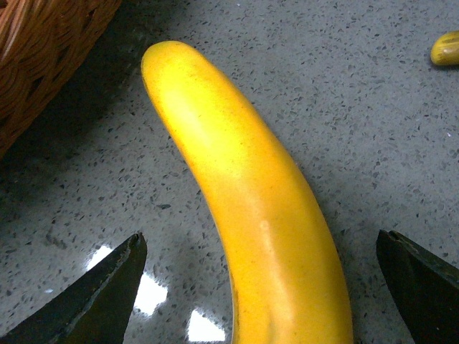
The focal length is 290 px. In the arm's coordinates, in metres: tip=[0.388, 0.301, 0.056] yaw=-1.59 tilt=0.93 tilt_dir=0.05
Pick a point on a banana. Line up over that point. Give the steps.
Banana: at (445, 49)
Where the gripper would land: (252, 239)
Error right in the image ≈ 0.100 m
Error up in the image ≈ 0.099 m
Image right, in the arm's axes = (cos(yaw), sin(yaw)) = (cos(-1.59), sin(-1.59)) = (-0.019, -1.000)
Image up, in the arm's axes = (-sin(yaw), cos(yaw)) = (1.000, -0.019)
Move = error right × image right + error up × image up = 0.100 × (-0.019, -1.000) + 0.099 × (1.000, -0.019) = (0.097, -0.102) m
New position = tip + move = (0.388, 0.301) + (0.097, -0.102) = (0.485, 0.199) m
Distance to move = √(0.097² + (-0.102)²) = 0.141 m
Already lined up (within 0.02 m)? 0.141 ≥ 0.02, so no
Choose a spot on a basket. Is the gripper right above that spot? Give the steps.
Basket: at (48, 36)
Where the gripper would land: (252, 239)
Error right in the image ≈ -0.084 m
Error up in the image ≈ 0.079 m
Image right, in the arm's axes = (cos(yaw), sin(yaw)) = (cos(-1.59), sin(-1.59)) = (-0.019, -1.000)
Image up, in the arm's axes = (-sin(yaw), cos(yaw)) = (1.000, -0.019)
Move = error right × image right + error up × image up = -0.084 × (-0.019, -1.000) + 0.079 × (1.000, -0.019) = (0.081, 0.082) m
New position = tip + move = (0.388, 0.301) + (0.081, 0.082) = (0.469, 0.383) m
Distance to move = √(0.081² + 0.082²) = 0.115 m
Lined up (within 0.02 m)? 0.115 ≥ 0.02, so no
